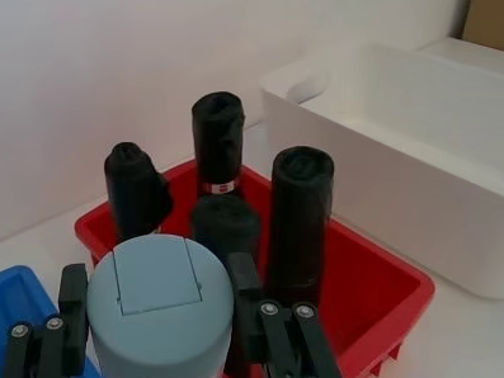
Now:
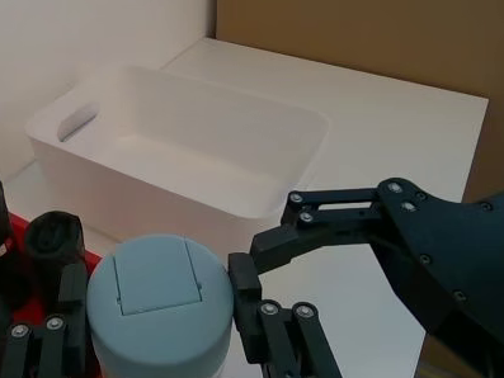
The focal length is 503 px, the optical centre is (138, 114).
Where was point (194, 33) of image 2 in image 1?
[437, 32]
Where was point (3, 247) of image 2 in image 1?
[231, 184]
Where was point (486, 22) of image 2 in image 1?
out of view
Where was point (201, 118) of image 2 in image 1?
[448, 108]
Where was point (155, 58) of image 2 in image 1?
[386, 50]
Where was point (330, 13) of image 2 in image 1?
out of view
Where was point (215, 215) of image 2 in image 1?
[478, 196]
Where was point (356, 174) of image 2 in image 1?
out of view
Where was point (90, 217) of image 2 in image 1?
hidden
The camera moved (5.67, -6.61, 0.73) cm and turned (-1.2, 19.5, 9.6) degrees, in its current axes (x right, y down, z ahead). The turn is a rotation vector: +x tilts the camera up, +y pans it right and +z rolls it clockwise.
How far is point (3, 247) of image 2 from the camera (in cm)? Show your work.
In image 1: (231, 184)
Lens distortion: small
With the camera's turn undone = (231, 184) rotated by (1.2, -19.5, -9.6) degrees = (68, 171)
Shift in y = 171 - 247 = -76 px
Pixels from centre = 171 - 114 = 57 px
Depth = (focal length * move down - pixels from centre * move ahead) / shift = (503 * (-6.61) - 57 * 0.73) / (-76) = (-3324.83 - 41.61) / (-76) = -3366.44 / (-76) = 44.3 cm
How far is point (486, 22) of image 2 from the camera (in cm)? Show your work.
In image 1: out of view, so can't triangulate
Estimated depth ~ 71.6 cm
